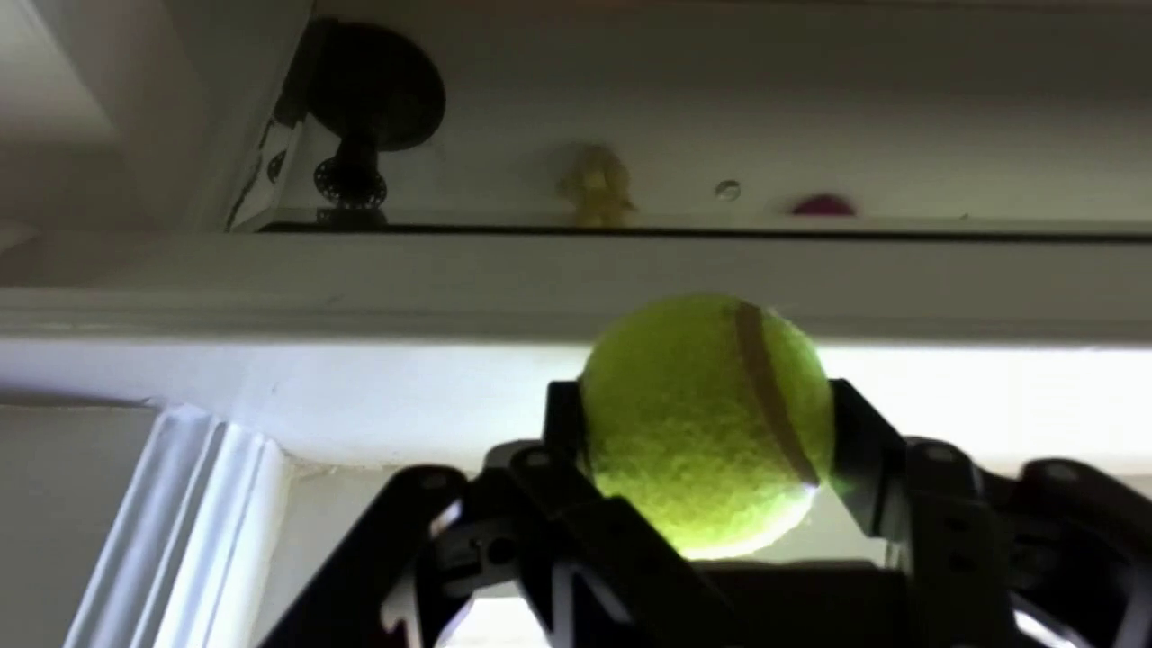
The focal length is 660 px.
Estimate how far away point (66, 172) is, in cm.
22.1
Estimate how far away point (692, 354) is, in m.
0.137
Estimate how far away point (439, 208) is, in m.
0.541
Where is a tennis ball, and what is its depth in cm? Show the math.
Position in the image: (693, 469)
Endpoints: (585, 431), (833, 423)
Size in the image = sqrt((833 - 585)^2 + (431 - 423)^2) = 248 px
Actual size ≈ 5.3 cm
Depth = focal length * actual size / size in the image = 660 * 5.3 / 248 = 14.1 cm
